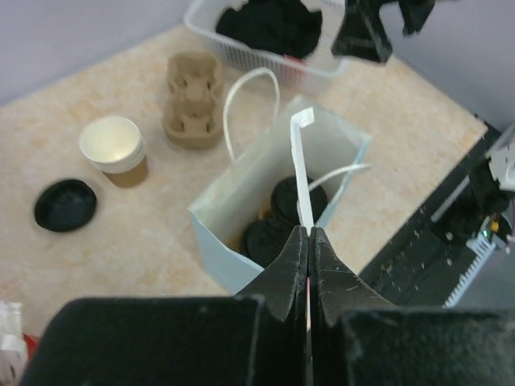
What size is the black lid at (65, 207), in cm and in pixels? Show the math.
Physical size ≈ 9.0 cm
Edge pixels: (65, 179), (65, 231)
Apparent size = 231 - 179 = 52 px
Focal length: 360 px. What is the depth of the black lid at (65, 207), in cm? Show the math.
Distance = focal length · physical size / apparent size = 360 · 9.0 / 52 = 62.3 cm
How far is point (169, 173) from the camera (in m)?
0.676
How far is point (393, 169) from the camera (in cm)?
76.7
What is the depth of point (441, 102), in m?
0.888
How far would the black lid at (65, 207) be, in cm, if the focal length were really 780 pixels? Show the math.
Distance = focal length · physical size / apparent size = 780 · 9.0 / 52 = 135.0 cm
